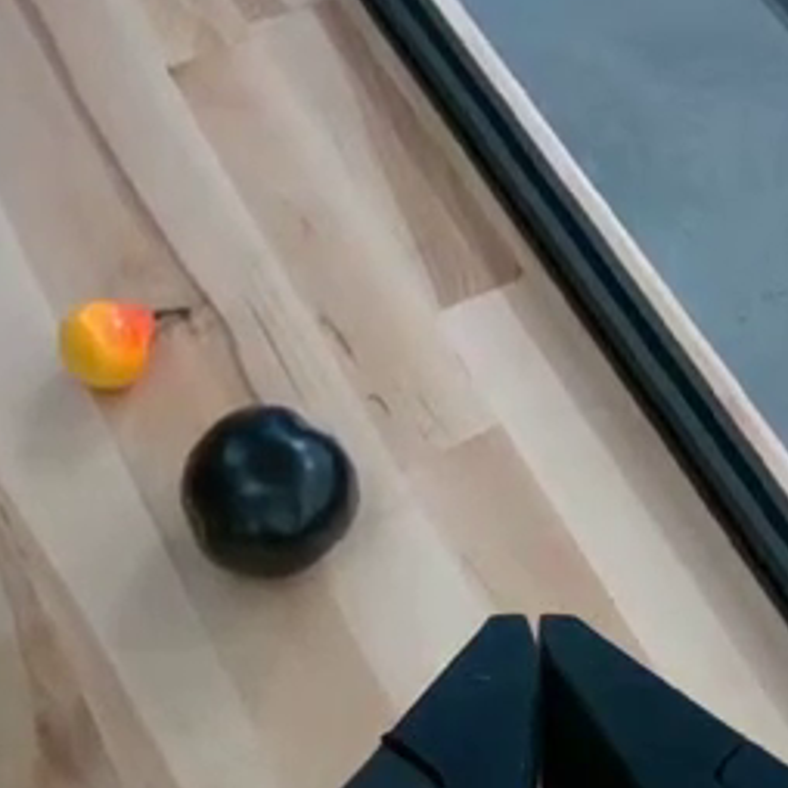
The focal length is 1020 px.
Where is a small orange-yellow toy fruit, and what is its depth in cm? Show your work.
Location: (110, 327)
Edge pixels: (60, 345), (150, 345)
Span in pixels = 150 − 60 = 90 px
Physical span ≈ 3.1 cm
Depth = focal length × physical span ÷ span in pixels = 1020 × 3.1 ÷ 90 = 35.1 cm
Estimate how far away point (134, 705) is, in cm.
33.4
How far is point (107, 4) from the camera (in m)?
0.451
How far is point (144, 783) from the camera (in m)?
0.324
